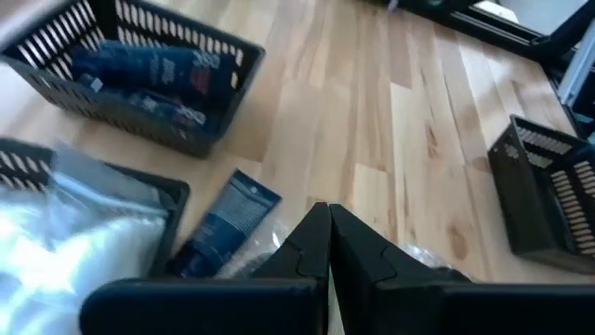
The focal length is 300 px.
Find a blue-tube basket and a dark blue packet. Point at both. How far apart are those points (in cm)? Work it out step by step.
Blue-tube basket: at (84, 22), depth ≈ 24.8 cm
Dark blue packet: at (246, 201), depth ≈ 23.5 cm
Gap across the image ≈ 20.2 cm
Depth gap = 24.8 - 23.5 = 1.3 cm
Distance = sqrt(gap across the image^2 + depth gap^2) = sqrt(20.2^2 + 1.3^2) = 20.2 cm
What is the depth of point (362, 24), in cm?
44.0
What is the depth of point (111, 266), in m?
0.126
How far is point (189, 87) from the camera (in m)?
0.257
